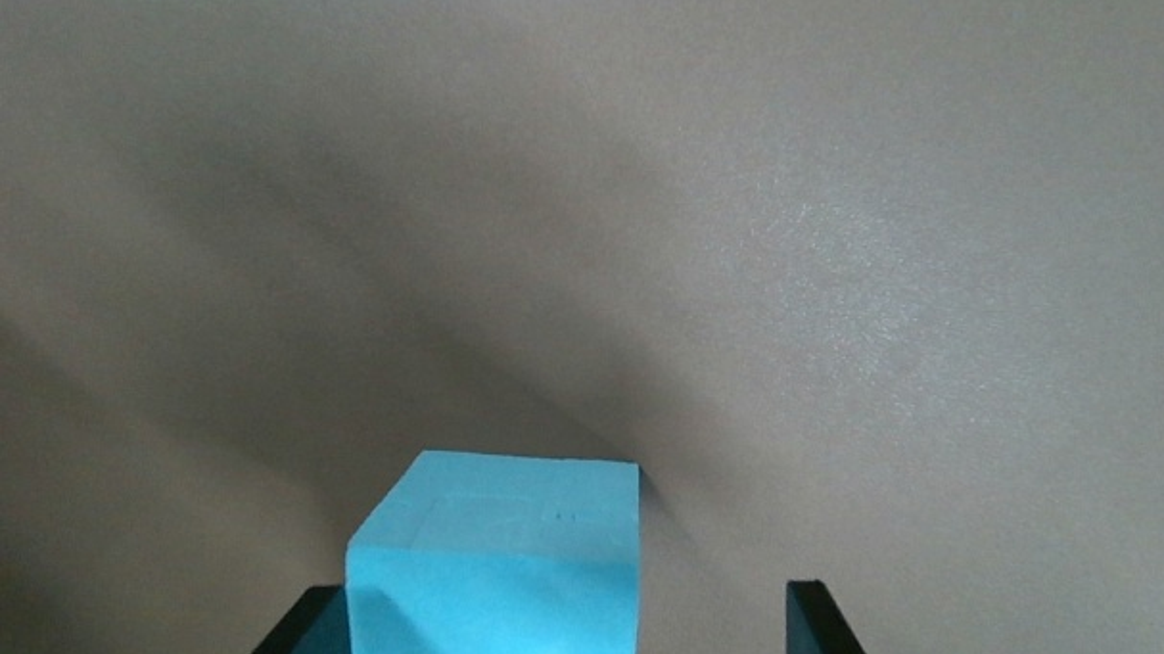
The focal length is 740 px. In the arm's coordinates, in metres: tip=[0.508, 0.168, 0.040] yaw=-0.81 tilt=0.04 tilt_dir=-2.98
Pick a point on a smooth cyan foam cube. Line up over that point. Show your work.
Smooth cyan foam cube: at (495, 628)
Spot straight below the gripper: (568, 591)
Offset right in the picture ≈ -0.014 m
Offset up in the picture ≈ -0.002 m
Picture right, in the arm's axes = (cos(yaw), sin(yaw)) = (cos(-0.81), sin(-0.81)) = (0.689, -0.724)
Picture up, in the arm's axes = (-sin(yaw), cos(yaw)) = (0.724, 0.689)
Move = offset right × picture right + offset up × picture up = -0.014 × (0.689, -0.724) + (-0.002) × (0.724, 0.689) = (-0.011, 0.009) m
Goal = tip + move = (0.508, 0.168) + (-0.011, 0.009) = (0.497, 0.177) m
Distance to move = √((-0.011)² + 0.009²) = 0.014 m
Lined up before the move (within 0.02 m)? 0.014 < 0.02, so yes
